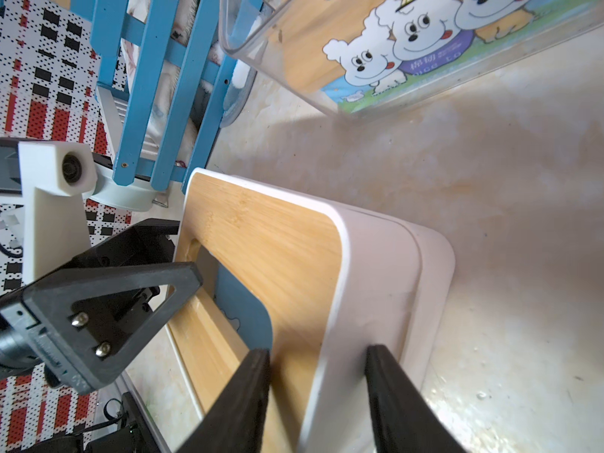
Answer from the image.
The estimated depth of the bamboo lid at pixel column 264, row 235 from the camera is 114 mm.
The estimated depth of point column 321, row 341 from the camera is 79 mm.
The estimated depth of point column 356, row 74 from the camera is 147 mm.
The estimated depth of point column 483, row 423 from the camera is 131 mm.
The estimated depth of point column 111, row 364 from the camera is 160 mm.
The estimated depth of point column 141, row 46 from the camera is 266 mm.
